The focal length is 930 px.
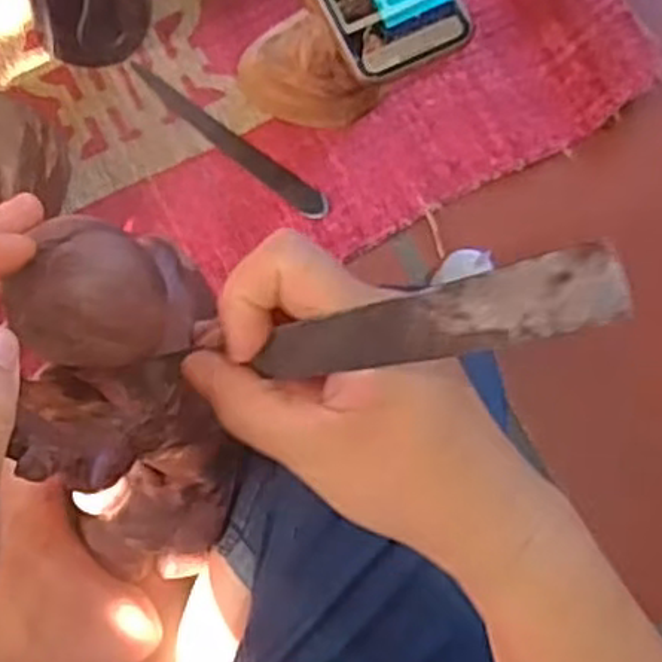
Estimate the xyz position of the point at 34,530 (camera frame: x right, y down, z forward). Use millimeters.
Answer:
(-189, 128, 574)

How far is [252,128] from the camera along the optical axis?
73.9 centimetres

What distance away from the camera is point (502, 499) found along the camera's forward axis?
301 millimetres

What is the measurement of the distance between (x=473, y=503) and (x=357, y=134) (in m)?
0.502

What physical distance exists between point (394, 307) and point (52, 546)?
387mm

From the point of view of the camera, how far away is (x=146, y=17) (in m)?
0.739

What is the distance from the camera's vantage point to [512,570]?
0.302 metres

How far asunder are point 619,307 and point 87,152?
22.11 inches

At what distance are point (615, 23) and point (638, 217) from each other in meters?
0.150

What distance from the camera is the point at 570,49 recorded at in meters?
0.763

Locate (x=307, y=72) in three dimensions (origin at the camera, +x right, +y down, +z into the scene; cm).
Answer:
(-2.0, -19.0, 69.1)

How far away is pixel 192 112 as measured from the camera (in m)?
0.736

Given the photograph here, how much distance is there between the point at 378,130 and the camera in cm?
75.5

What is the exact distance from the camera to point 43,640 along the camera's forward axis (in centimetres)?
54.6

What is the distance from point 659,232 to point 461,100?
18.1 centimetres

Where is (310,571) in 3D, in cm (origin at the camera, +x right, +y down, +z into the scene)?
(-1.3, 13.6, 52.8)

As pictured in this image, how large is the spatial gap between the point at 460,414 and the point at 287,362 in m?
0.056

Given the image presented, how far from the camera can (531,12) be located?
0.776 meters
